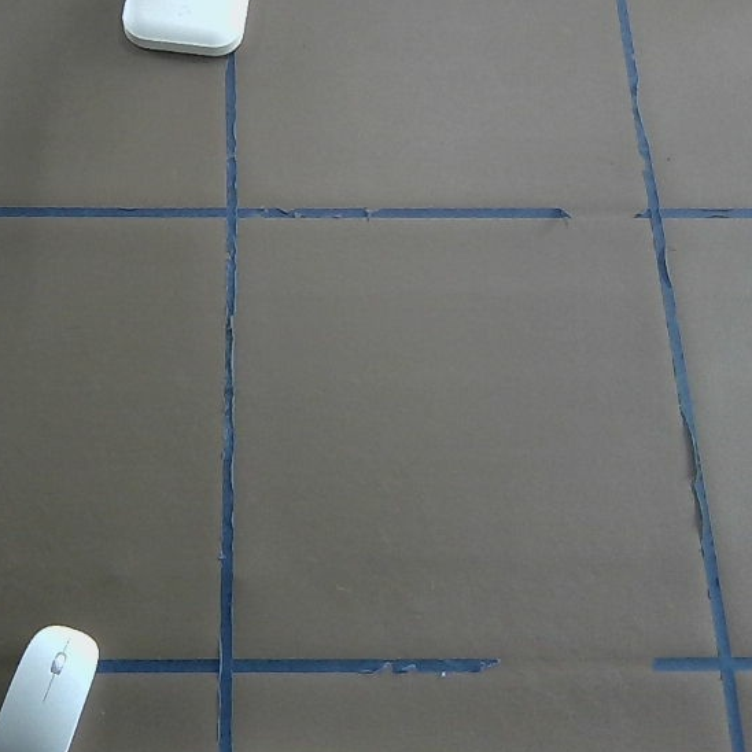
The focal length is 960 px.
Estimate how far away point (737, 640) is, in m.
0.765
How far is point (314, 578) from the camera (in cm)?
78.3
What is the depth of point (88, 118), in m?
0.932
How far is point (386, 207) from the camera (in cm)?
89.8
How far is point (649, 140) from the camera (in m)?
0.930
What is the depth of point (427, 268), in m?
0.880
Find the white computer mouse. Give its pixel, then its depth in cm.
(54, 675), 72.9 cm
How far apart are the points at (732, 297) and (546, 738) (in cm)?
42.0
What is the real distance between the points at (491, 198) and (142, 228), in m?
0.329
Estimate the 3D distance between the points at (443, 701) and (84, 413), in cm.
37.4
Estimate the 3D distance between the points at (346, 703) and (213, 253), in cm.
40.0
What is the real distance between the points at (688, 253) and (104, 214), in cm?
54.2
